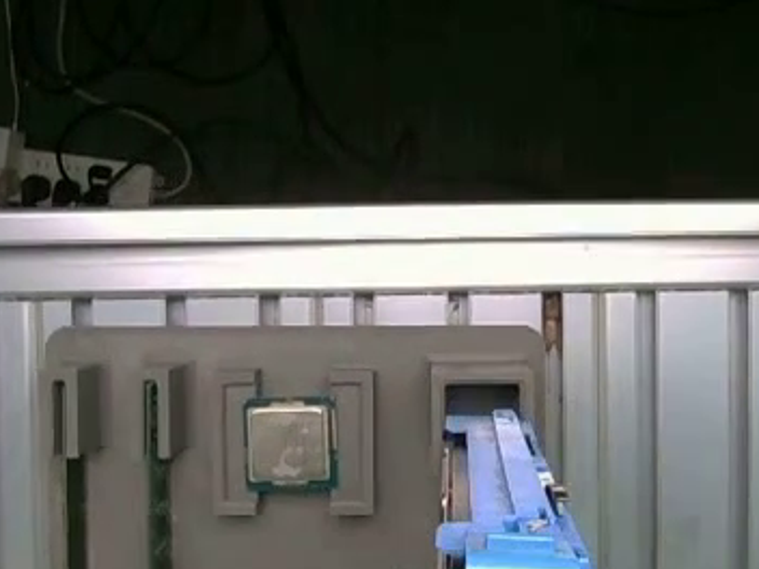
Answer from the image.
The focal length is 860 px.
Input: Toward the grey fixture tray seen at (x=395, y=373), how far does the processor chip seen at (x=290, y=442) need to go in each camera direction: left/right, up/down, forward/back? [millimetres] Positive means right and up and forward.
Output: (41, 26, 13)
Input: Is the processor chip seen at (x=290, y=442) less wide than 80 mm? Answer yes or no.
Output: Yes.
